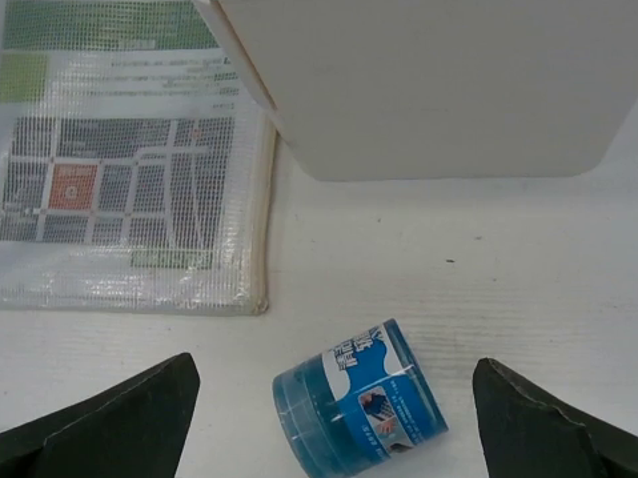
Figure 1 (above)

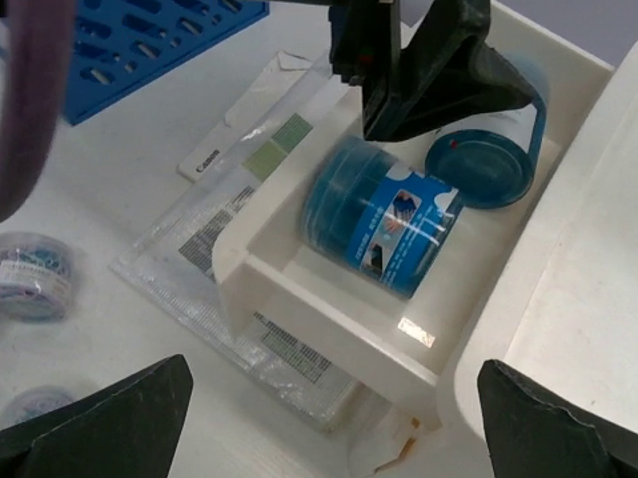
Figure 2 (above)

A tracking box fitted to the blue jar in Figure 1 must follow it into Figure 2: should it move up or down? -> up
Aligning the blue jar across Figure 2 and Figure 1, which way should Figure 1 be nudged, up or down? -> up
